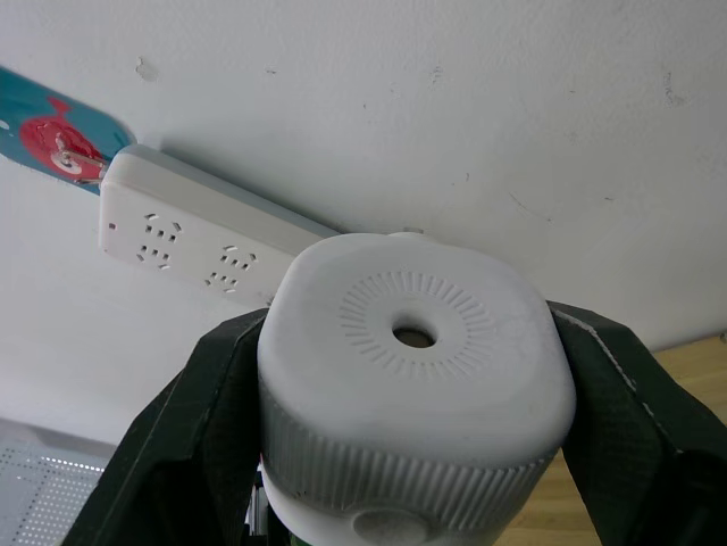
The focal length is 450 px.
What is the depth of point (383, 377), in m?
0.071
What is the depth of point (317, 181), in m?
0.235
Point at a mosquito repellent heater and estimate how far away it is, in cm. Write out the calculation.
Location: (417, 395)
Edge pixels: (260, 390), (573, 390)
Size in pixels = 573 − 260 = 313 px
True size ≈ 5.1 cm
Depth = focal length × true size ÷ size in pixels = 450 × 5.1 ÷ 313 = 7.3 cm
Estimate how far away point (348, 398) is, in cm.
6.6
